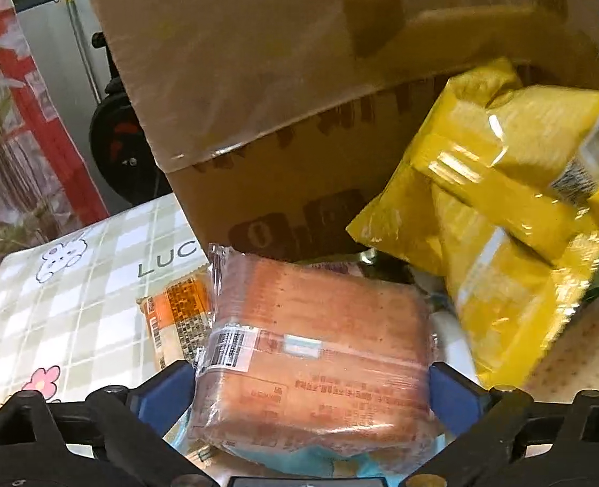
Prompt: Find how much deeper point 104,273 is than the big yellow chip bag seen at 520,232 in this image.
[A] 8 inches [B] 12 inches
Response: A

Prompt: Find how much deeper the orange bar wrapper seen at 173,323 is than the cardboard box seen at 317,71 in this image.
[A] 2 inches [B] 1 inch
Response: B

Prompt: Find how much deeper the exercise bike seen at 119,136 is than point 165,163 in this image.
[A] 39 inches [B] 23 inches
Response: A

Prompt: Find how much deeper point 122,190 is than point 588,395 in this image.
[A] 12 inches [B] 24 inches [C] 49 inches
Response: C

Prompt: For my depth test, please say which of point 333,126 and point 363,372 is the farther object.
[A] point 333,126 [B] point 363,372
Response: A

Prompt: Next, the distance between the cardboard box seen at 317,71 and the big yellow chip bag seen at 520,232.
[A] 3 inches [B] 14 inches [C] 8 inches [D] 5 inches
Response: D

